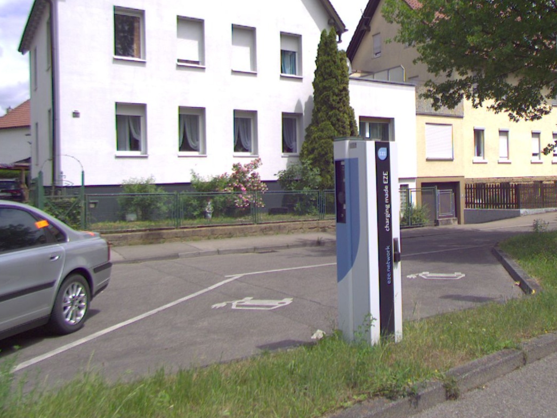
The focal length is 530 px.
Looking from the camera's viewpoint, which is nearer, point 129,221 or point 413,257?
point 413,257

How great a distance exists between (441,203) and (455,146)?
4732 millimetres

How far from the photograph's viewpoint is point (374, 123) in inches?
859

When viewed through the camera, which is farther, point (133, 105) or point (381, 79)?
point (381, 79)

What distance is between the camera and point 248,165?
58.2 feet

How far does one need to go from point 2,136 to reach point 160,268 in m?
37.9

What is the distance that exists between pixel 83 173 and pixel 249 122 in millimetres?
7255

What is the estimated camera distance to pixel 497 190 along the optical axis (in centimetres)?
2575

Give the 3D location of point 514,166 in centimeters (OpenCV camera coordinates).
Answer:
(1234, -210, 2639)

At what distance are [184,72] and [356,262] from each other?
1011cm

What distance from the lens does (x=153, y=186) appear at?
1674 centimetres

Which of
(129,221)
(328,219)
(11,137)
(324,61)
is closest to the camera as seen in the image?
(129,221)

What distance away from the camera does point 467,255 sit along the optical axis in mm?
10838

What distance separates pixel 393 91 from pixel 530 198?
310 inches

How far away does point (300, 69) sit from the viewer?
20.2 metres

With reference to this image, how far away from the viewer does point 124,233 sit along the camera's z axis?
571 inches

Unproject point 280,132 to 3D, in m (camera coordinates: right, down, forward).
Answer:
(0.11, -3.32, 23.90)

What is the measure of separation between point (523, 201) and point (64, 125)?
60.1 feet

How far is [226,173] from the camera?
61.3ft

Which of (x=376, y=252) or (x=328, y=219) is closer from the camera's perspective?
(x=376, y=252)

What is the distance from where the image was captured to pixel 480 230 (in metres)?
17.5

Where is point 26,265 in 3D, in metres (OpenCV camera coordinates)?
(-2.32, 0.49, 5.30)

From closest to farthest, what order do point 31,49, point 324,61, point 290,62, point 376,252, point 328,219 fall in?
point 376,252, point 328,219, point 324,61, point 290,62, point 31,49
